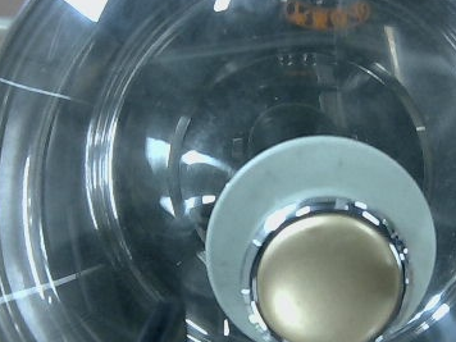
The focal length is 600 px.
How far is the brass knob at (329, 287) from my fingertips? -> 1.3 centimeters
